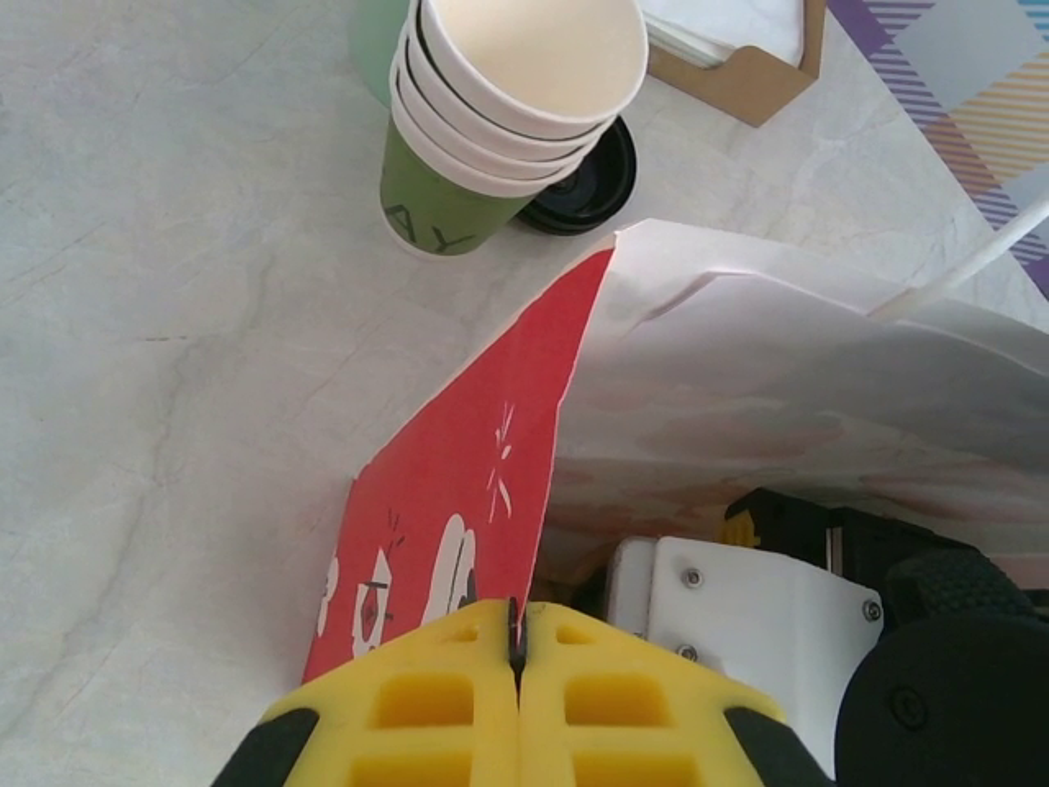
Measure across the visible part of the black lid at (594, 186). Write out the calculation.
Physical span ≈ 7.5 cm
Endpoints: (547, 232), (633, 149)
Span in pixels = √((633 − 547)² + (232 − 149)²) = 120 px
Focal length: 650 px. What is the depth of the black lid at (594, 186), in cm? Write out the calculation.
Distance from the camera = focal length × physical span / span in pixels = 650 × 7.5 / 120 = 40.6 cm
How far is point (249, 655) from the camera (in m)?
0.290
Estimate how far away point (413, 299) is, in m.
0.355
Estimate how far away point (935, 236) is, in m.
0.541
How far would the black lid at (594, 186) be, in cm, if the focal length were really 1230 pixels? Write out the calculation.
Distance from the camera = focal length × physical span / span in pixels = 1230 × 7.5 / 120 = 76.9 cm
